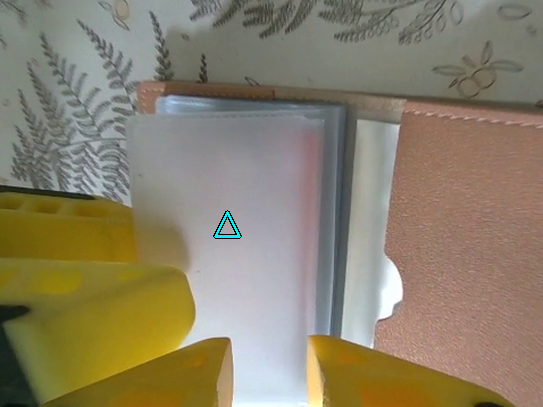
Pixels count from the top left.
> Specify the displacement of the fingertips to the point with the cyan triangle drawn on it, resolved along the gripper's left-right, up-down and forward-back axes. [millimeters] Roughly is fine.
left by 11mm, then up by 9mm, then forward by 42mm
